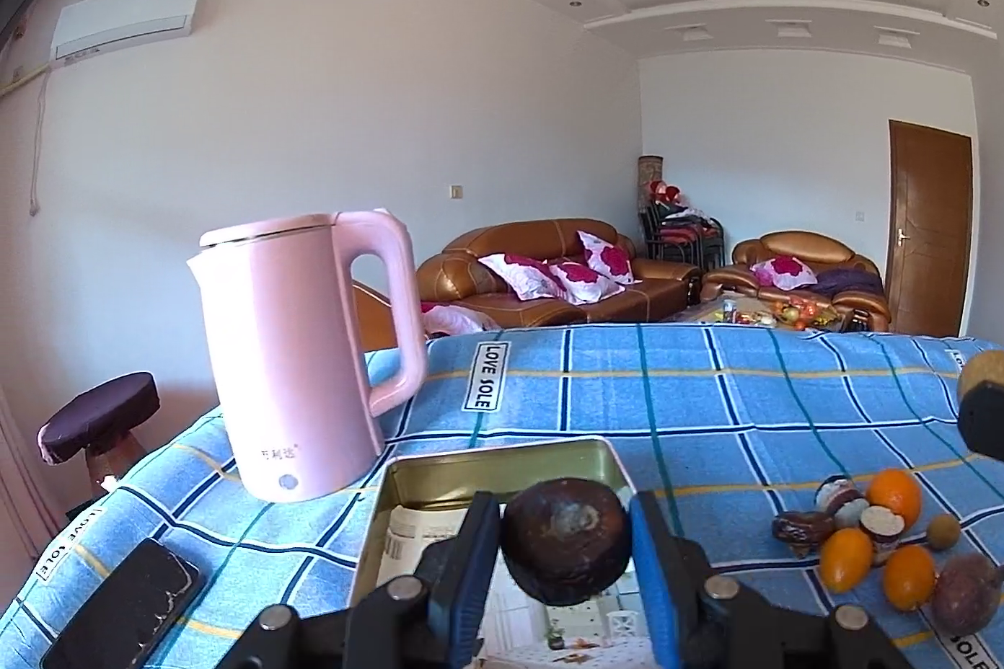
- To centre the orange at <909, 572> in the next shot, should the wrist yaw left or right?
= right
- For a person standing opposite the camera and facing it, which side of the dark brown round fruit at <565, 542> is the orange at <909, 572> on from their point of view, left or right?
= left
